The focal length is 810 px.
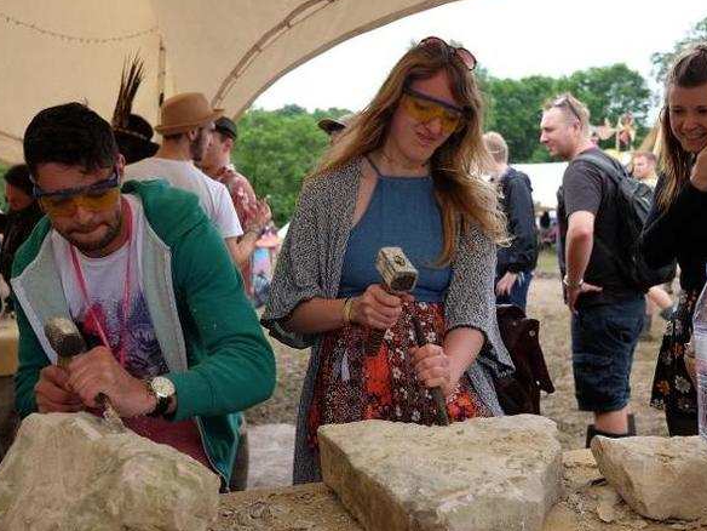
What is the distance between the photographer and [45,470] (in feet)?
4.47

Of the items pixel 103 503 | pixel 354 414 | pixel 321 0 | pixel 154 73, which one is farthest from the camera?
pixel 154 73

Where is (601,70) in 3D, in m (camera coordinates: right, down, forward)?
(19.65, -15.44, 64.50)

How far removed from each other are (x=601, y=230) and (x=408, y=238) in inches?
69.1

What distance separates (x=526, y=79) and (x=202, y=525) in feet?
214

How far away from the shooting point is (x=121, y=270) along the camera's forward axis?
171 cm

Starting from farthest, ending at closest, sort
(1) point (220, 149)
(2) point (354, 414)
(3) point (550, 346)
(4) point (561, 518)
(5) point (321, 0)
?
(3) point (550, 346), (5) point (321, 0), (1) point (220, 149), (2) point (354, 414), (4) point (561, 518)

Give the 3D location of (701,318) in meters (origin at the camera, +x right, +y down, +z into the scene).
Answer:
(0.79, 0.12, 1.87)

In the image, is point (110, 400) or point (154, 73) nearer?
point (110, 400)

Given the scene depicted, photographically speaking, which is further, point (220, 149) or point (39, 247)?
point (220, 149)

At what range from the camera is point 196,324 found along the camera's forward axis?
67.6 inches

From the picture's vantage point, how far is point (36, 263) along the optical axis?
5.65ft

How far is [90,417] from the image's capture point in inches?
56.3

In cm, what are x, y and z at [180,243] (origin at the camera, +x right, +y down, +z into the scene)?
(-36, -5, 169)

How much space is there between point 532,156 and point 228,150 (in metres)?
53.2

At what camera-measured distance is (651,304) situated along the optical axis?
8.04 metres

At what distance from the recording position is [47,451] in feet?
4.52

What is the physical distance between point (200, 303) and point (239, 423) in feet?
1.28

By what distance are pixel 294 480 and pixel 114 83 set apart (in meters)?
6.29

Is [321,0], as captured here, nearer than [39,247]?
No

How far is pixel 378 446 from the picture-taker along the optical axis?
1.50 m

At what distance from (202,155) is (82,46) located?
14.2 feet

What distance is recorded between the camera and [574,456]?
1.83 meters
